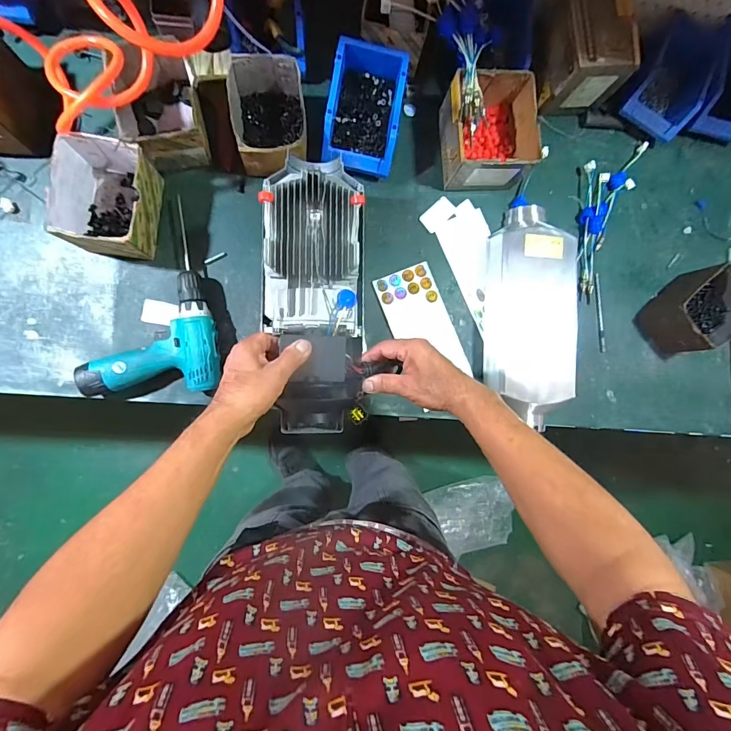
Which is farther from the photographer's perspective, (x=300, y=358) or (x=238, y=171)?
(x=238, y=171)

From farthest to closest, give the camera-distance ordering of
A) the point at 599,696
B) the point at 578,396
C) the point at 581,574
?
the point at 578,396, the point at 581,574, the point at 599,696

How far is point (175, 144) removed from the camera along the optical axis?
595 millimetres

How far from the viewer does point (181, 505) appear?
37.4cm

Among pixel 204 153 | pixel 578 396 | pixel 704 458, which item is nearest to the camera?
pixel 204 153

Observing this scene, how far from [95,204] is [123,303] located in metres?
0.159

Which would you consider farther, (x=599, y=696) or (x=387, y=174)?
(x=387, y=174)

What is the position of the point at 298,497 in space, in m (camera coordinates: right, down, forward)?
(-0.161, 0.321, 1.006)

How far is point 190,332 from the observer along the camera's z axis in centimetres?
62.7

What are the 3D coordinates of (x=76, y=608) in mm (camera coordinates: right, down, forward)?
(-202, 170, 295)

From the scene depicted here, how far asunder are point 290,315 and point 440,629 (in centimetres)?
37.2

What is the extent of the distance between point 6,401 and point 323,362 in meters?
1.339

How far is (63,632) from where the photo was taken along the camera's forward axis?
28.6cm

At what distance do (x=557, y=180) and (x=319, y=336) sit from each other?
0.566 m

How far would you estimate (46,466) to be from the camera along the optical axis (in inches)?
52.86

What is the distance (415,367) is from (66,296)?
0.572 m

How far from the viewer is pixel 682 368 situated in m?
0.761

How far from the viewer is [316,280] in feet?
1.667

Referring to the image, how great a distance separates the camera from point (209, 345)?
633mm

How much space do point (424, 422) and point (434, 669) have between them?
3.996ft

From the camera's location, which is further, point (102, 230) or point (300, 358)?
point (102, 230)

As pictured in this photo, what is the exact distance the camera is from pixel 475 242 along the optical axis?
2.359 ft

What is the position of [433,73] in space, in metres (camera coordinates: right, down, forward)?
(0.122, -0.523, 0.710)
